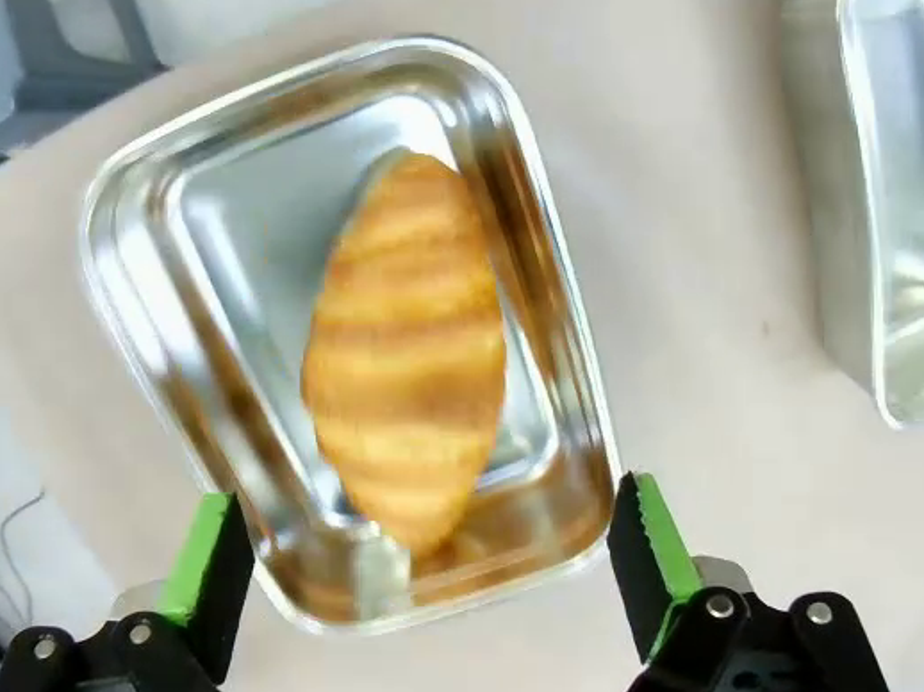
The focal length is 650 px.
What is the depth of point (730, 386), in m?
0.248
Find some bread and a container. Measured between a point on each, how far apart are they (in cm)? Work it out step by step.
Bread: at (404, 350), depth ≈ 19.5 cm
Container: at (257, 223), depth ≈ 22.0 cm
Difference across the image ≈ 6.6 cm
Depth difference = 22.0 − 19.5 = 2.5 cm
Distance = √(difference across the image² + depth difference²) = √(6.6² + 2.5²) = 7.1 cm
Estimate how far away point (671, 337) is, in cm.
24.0
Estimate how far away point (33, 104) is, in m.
0.654
